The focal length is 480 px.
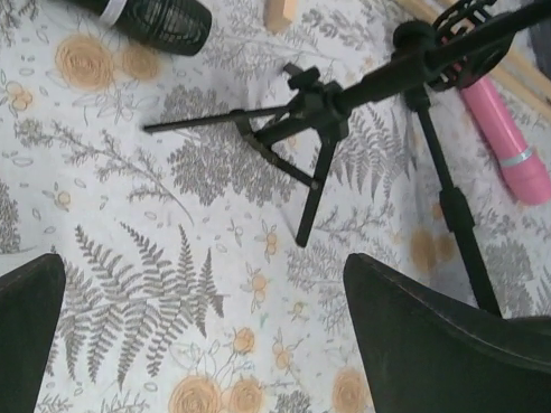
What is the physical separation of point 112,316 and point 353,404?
22.3 centimetres

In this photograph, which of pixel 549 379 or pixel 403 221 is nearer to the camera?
pixel 549 379

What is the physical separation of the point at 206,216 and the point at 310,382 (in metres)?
0.154

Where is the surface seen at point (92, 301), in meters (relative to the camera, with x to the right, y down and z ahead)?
(-0.111, 0.058, 0.280)

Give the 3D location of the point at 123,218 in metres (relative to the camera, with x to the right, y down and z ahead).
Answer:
(-0.098, 0.008, 0.302)

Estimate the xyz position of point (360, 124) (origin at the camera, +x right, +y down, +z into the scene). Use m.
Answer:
(0.080, -0.079, 0.477)

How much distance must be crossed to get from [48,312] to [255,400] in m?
0.248

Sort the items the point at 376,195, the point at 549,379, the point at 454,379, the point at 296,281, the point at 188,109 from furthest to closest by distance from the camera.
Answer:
the point at 376,195
the point at 296,281
the point at 188,109
the point at 454,379
the point at 549,379

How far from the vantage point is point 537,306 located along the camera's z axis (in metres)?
0.639

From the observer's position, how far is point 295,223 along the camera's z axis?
0.400 m

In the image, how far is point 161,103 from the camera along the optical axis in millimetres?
336

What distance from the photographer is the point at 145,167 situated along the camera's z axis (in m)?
0.318

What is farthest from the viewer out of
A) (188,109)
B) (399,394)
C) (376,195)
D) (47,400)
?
(376,195)

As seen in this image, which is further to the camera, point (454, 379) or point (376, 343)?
point (376, 343)

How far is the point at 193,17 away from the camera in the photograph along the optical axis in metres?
0.314

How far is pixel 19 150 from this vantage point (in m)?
0.266

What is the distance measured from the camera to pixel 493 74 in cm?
68.3

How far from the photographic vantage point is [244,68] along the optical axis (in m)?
0.393

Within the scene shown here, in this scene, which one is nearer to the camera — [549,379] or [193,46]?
[549,379]

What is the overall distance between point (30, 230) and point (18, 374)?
0.180 meters

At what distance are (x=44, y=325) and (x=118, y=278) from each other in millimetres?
176

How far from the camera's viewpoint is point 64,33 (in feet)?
0.973

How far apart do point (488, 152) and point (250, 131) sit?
15.76 inches
